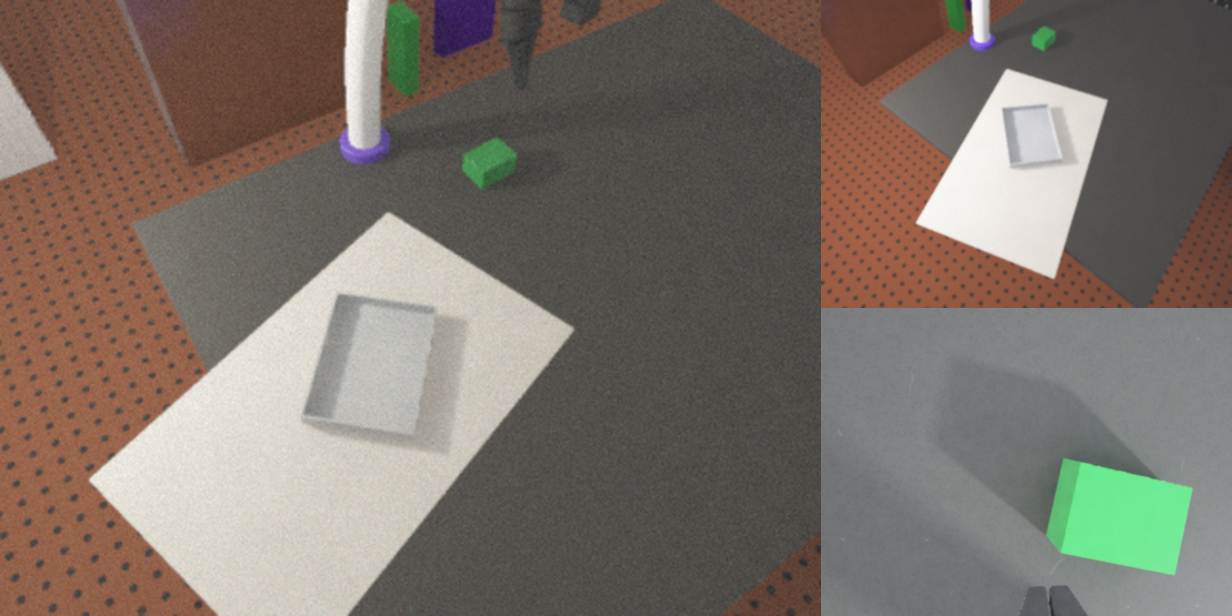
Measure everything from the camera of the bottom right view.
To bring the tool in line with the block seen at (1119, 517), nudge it right.
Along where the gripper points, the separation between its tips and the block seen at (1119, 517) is 10 centimeters.
